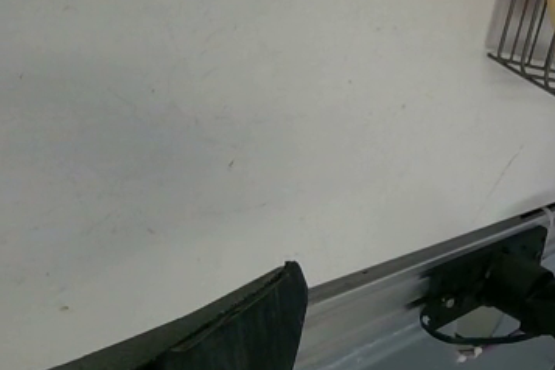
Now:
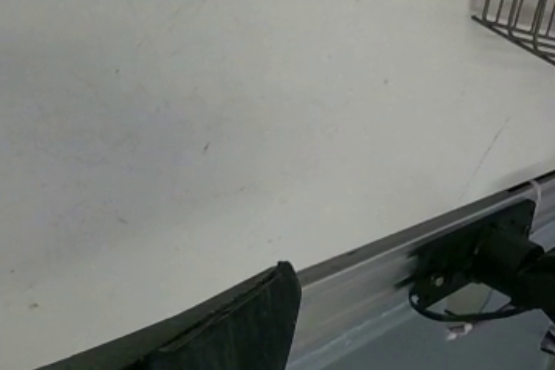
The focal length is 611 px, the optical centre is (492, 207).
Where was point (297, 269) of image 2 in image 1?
[310, 282]
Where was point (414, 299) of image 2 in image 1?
[425, 320]
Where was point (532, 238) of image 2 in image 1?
[543, 264]
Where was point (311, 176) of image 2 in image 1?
[329, 195]
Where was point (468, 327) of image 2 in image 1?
[478, 350]
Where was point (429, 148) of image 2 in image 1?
[444, 172]
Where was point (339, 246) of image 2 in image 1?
[354, 264]
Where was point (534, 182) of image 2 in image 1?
[546, 209]
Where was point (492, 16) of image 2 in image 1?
[506, 54]
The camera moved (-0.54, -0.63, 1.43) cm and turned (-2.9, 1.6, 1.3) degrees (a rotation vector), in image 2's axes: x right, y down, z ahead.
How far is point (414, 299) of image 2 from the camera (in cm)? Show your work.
Same point in image 1: (425, 320)
Lens distortion: small
Corrected for the turn = (425, 320) rotated by (2.9, -1.6, -1.3) degrees = (411, 290)
Shift in y = 290 - 299 = -9 px, too small to triangulate
Depth: about 58.7 cm
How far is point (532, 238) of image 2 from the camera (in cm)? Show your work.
Same point in image 1: (543, 264)
Lens distortion: small
Corrected for the turn = (543, 264) rotated by (2.9, -1.6, -1.3) degrees = (527, 232)
Shift in y = 232 - 238 = -6 px, too small to triangulate
Depth: about 77.2 cm
